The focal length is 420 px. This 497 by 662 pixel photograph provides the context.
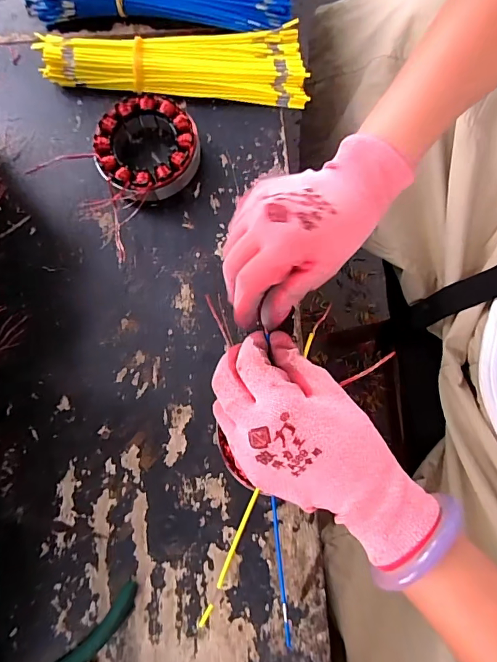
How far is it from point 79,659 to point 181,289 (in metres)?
0.278

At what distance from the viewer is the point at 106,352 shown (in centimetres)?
34.6

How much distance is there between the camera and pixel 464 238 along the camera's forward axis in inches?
17.52

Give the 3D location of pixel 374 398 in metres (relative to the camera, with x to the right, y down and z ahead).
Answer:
(0.262, 0.140, 0.868)

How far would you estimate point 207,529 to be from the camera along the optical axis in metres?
0.310

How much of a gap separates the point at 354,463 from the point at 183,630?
182mm

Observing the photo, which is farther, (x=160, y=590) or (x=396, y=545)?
(x=160, y=590)

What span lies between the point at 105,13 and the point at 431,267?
42.0 centimetres

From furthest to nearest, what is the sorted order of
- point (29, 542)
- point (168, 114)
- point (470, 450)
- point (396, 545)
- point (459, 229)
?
point (459, 229) > point (470, 450) > point (168, 114) > point (29, 542) > point (396, 545)

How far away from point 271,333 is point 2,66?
1.242ft

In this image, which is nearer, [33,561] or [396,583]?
[396,583]

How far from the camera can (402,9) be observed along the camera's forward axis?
41.4 centimetres

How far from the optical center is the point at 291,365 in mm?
274

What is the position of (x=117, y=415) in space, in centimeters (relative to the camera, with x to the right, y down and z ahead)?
(-10.5, 6.7, 33.5)

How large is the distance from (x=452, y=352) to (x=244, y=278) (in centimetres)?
26.7

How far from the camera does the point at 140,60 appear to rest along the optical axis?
376 mm

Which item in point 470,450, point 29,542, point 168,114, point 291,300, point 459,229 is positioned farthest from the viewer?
point 459,229

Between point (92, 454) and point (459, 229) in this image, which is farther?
point (459, 229)

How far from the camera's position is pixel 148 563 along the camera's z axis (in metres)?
0.309

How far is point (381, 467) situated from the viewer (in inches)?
9.54

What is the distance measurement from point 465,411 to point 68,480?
1.203 ft

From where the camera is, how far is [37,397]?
13.47 inches

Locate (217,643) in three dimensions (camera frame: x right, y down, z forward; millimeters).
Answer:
(-21, 219, 293)
